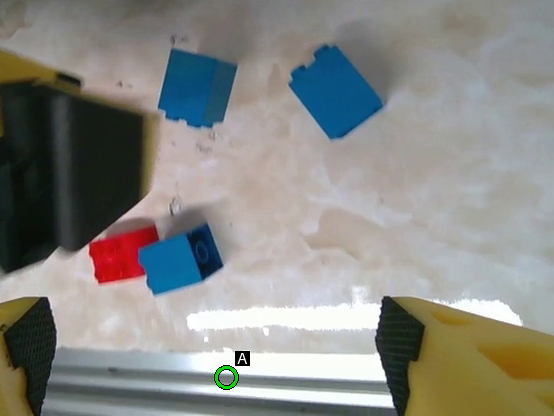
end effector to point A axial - 13.4 cm
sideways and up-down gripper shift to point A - 0.8 cm right and 19.7 cm down
